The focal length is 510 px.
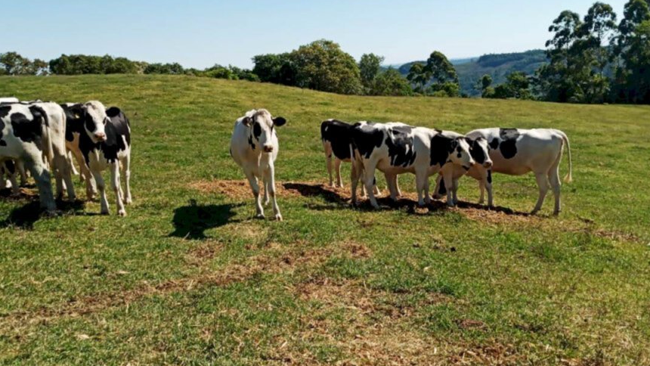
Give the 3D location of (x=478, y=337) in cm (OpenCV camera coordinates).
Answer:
(185, 187, 627)

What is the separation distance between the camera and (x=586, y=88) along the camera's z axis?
7678cm

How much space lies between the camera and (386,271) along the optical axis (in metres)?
8.19

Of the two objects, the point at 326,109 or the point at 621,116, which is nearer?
the point at 326,109

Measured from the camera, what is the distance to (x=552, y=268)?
8.86m

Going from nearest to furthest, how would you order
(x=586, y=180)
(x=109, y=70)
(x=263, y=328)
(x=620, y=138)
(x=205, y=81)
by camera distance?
(x=263, y=328) → (x=586, y=180) → (x=620, y=138) → (x=205, y=81) → (x=109, y=70)

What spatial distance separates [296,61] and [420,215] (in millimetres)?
65338

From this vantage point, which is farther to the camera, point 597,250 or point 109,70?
point 109,70

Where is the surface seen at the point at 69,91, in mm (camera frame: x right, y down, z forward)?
(-16506, -5939, 31855)

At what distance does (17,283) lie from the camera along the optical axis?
23.0 ft

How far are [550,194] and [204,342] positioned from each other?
1310cm

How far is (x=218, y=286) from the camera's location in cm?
736

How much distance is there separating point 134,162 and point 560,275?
13.2 metres

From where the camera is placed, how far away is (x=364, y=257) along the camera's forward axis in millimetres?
8810

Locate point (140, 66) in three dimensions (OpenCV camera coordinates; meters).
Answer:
(-27.44, -17.22, 73.52)

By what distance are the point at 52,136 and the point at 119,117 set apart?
1458 mm

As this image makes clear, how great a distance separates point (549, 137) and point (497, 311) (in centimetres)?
755

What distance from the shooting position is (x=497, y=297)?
7449 millimetres

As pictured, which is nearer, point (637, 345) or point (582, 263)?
point (637, 345)

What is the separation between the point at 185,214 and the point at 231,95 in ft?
79.8

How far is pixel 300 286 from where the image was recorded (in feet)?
24.6

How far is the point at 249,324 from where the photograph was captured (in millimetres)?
6240

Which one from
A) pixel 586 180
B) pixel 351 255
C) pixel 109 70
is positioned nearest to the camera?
pixel 351 255
